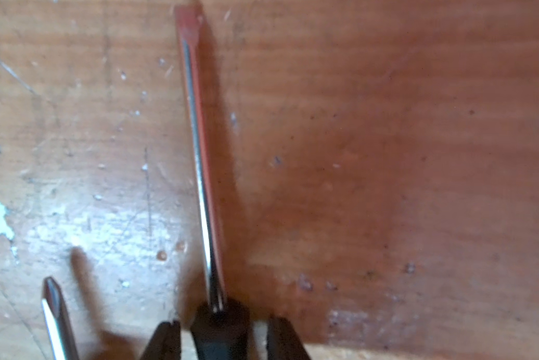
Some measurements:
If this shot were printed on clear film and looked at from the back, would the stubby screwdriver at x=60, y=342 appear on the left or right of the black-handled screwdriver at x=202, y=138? Right
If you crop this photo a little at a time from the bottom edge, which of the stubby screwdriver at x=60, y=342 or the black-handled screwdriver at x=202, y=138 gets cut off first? The stubby screwdriver
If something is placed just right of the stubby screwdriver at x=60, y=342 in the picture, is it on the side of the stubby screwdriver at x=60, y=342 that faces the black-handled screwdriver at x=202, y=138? Yes
